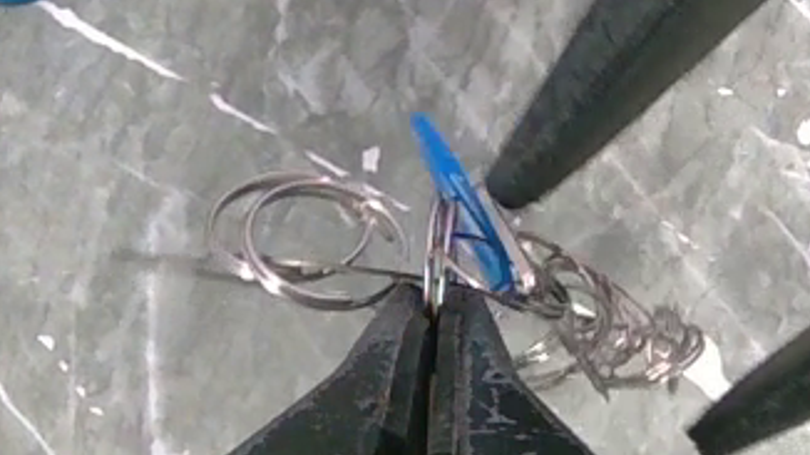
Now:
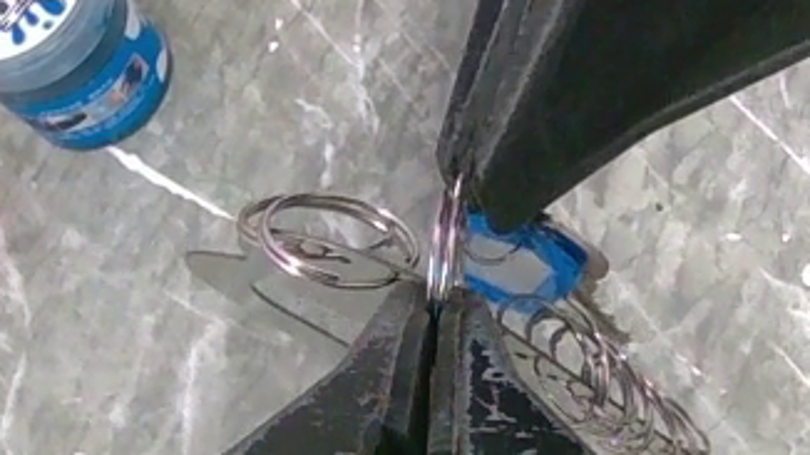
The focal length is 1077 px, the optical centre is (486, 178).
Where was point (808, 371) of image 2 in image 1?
[802, 237]
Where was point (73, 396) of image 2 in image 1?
[29, 276]
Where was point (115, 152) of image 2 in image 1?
[47, 7]
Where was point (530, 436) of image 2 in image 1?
on the gripper
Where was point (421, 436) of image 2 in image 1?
on the gripper
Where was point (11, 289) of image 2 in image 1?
out of view
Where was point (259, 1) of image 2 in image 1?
out of view
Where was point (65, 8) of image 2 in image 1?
out of view
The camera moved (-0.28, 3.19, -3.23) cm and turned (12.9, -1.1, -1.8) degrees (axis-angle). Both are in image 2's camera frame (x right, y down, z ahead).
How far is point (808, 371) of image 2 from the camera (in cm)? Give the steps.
Match in image 1: (802, 237)
Lens distortion: small
Without the rotation = (802, 237) rotated by (-12.9, 1.1, 1.8) degrees = (832, 500)
Parallax in y = 500 − 371 = 129 px
Pixels from centre = 500 − 178 = 322 px
Depth = (focal length × move down − pixels from centre × move ahead) / parallax = (1077 × 3.19 − 322 × (-3.23)) / 129 = (3435.63 − (-1040.06)) / 129 = 4475.69 / 129 = 34.7 cm
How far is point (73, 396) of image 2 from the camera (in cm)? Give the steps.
Match in image 1: (29, 276)
Lens distortion: small
Without the rotation = (29, 276) rotated by (-12.9, 1.1, 1.8) degrees = (26, 513)
Parallax in y = 513 − 396 = 117 px
Pixels from centre = 513 − 178 = 335 px
Depth = (focal length × move down − pixels from centre × move ahead) / parallax = (1077 × 3.19 − 335 × (-3.23)) / 117 = (3435.63 − (-1082.05)) / 117 = 4517.68 / 117 = 38.6 cm
